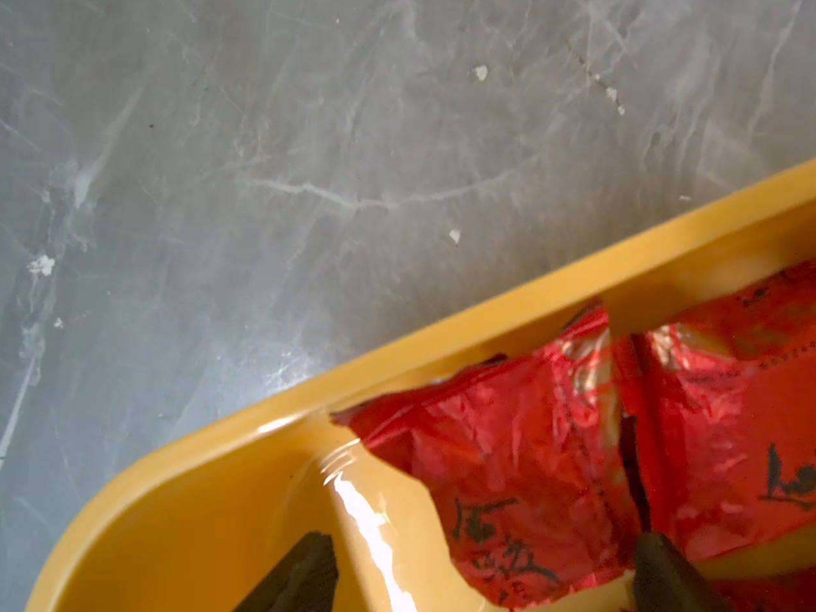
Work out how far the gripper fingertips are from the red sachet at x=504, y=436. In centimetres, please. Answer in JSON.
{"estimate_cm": 2.9}

